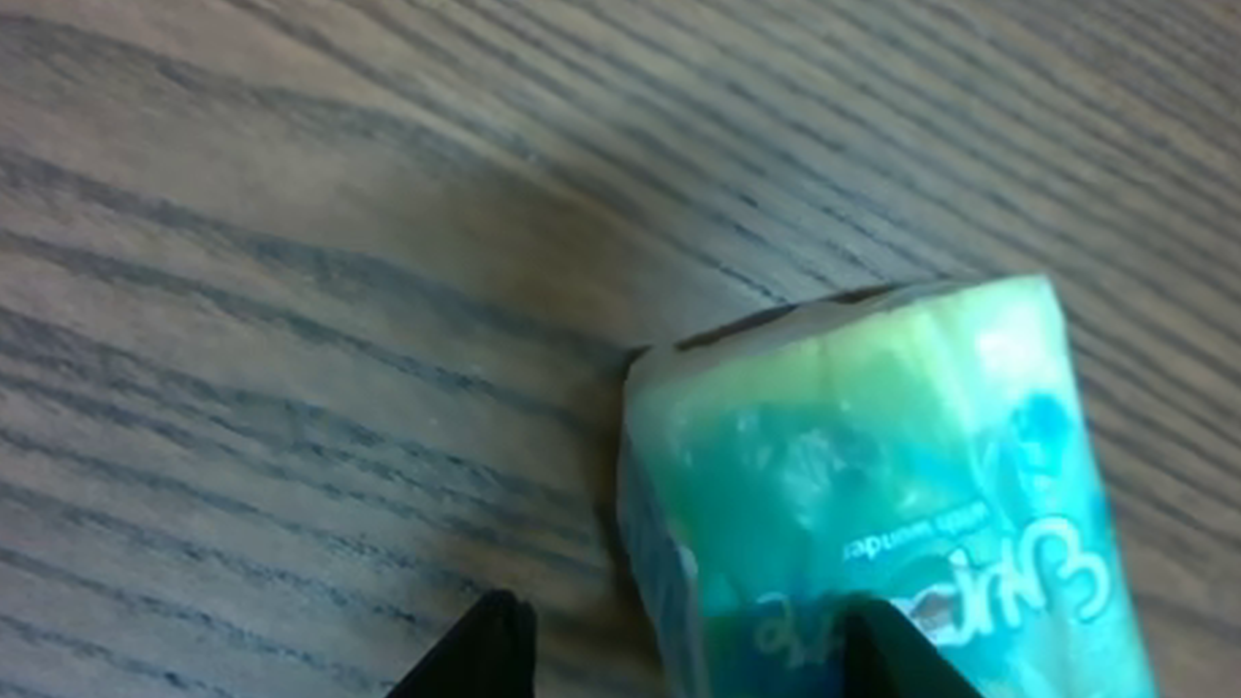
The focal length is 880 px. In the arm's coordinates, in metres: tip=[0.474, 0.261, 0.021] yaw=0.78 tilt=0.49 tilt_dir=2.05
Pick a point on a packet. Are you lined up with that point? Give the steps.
Packet: at (940, 487)
Where the gripper would land: (710, 643)
Gap right in the image ≈ 0.024 m
Gap up in the image ≈ 0.017 m
Image right, in the arm's axes = (cos(yaw), sin(yaw)) = (cos(0.78), sin(0.78)) = (0.711, 0.703)
Image up, in the arm's axes = (-sin(yaw), cos(yaw)) = (-0.703, 0.711)
Move = gap right × image right + gap up × image up = 0.024 × (0.711, 0.703) + 0.017 × (-0.703, 0.711) = (0.005, 0.029) m
New position = tip + move = (0.474, 0.261) + (0.005, 0.029) = (0.479, 0.290) m
Distance to move = √(0.005² + 0.029²) = 0.029 m
Lined up (within 0.02 m)? 0.029 ≥ 0.02, so no
